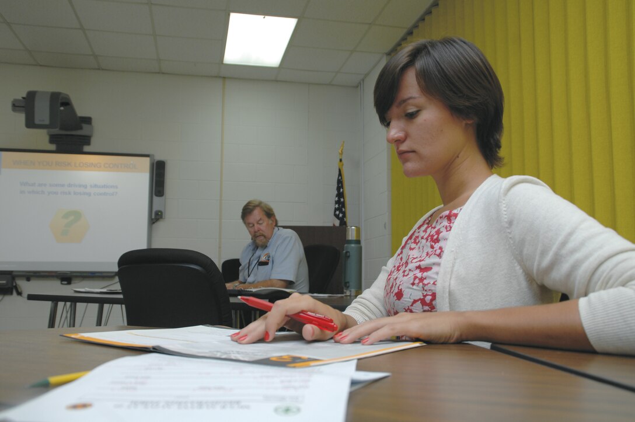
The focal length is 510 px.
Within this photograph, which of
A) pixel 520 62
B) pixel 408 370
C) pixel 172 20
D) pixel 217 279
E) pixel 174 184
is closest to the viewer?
pixel 408 370

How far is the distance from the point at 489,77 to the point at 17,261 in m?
4.89

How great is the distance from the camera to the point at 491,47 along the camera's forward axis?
3270 mm

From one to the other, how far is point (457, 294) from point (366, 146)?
4462 millimetres

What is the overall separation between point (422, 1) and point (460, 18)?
42 cm

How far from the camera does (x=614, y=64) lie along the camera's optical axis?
2205mm

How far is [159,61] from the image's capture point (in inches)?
196

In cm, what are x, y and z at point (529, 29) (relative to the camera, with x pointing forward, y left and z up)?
(287, -118, 101)

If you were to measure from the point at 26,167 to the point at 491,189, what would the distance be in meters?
4.97

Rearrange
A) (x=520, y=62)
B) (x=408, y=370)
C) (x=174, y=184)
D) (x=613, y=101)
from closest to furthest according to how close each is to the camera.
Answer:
(x=408, y=370) → (x=613, y=101) → (x=520, y=62) → (x=174, y=184)

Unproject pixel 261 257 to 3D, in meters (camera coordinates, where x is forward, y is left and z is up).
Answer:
(4.17, 0.45, -0.37)

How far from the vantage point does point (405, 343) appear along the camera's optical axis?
72cm

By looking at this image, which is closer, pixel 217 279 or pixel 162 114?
pixel 217 279

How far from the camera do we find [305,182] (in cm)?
542

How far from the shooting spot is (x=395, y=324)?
744mm

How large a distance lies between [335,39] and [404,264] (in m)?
3.72

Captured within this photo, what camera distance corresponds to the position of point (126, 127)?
5141 millimetres

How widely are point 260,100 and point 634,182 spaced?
3.95 meters

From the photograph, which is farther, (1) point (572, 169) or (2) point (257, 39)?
(2) point (257, 39)

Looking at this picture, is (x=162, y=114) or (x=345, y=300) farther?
(x=162, y=114)

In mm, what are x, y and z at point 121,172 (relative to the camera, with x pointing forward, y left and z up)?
(5031, 1922, 377)

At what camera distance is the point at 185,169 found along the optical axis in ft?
17.1

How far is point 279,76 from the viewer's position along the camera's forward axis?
532 cm
